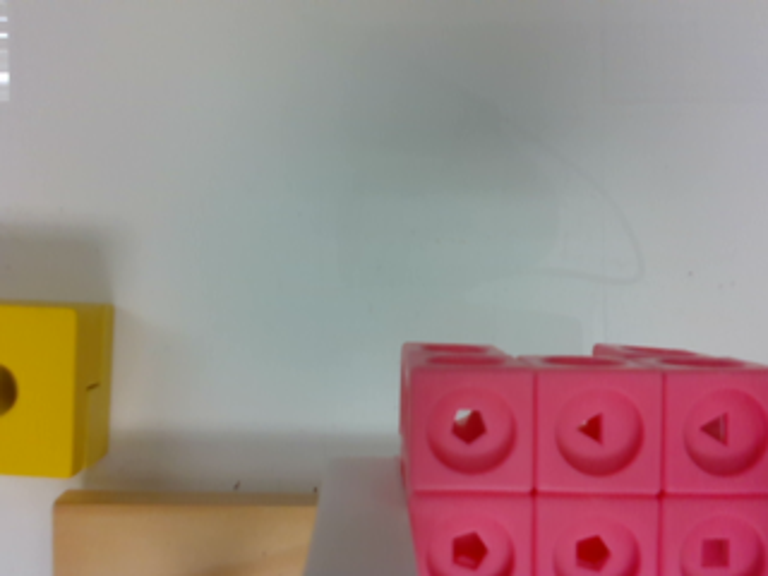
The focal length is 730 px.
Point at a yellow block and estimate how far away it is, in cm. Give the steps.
Pixel: (54, 344)
Opposite edges: (56, 306), (56, 476)
Size in pixels = 476 - 306 = 170 px
Physical size ≈ 5.0 cm
Distance = focal length × physical size / size in pixels = 730 × 5.0 / 170 = 21.5 cm
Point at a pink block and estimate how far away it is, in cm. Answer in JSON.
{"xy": [615, 529], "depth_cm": 10.7}
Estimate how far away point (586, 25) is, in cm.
24.2
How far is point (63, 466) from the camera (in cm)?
21.7
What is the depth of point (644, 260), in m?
0.246
